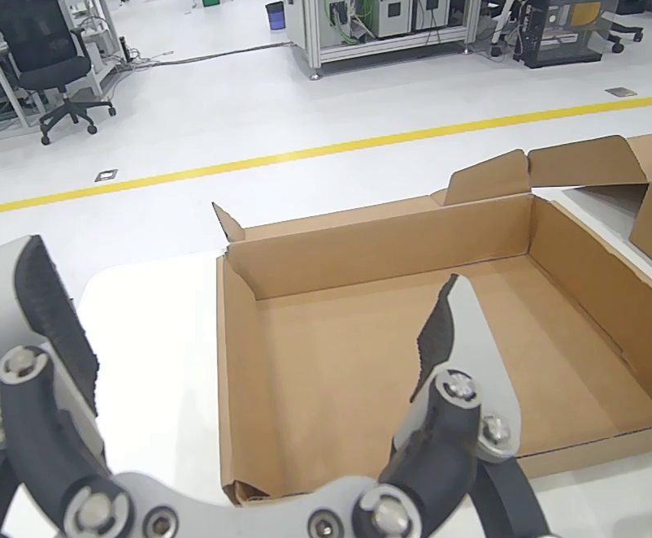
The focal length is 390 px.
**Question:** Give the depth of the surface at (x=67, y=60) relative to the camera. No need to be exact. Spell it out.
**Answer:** two hundred forty centimetres

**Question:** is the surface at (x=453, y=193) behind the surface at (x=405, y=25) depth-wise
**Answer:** no

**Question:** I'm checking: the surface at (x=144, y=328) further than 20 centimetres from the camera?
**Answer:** yes

